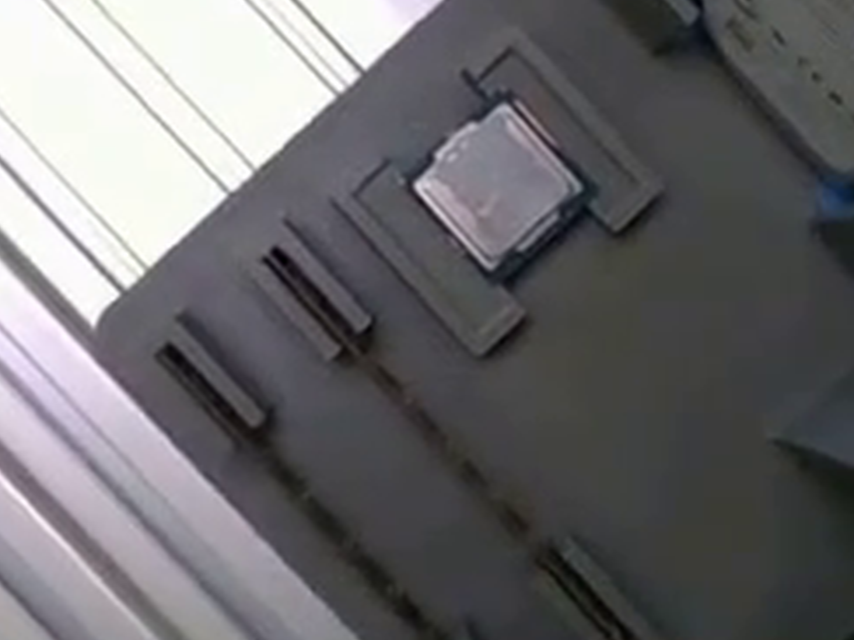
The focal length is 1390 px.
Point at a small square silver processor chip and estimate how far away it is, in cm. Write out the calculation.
Location: (495, 187)
Edges: (453, 134), (542, 238)
Span in pixels = sqrt((542 - 453)**2 + (238 - 134)**2) = 137 px
True span ~ 3.5 cm
Depth = focal length * true span / span in pixels = 1390 * 3.5 / 137 = 35.5 cm
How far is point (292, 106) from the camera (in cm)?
37.0
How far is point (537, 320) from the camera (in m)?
0.363
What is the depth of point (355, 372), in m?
0.363
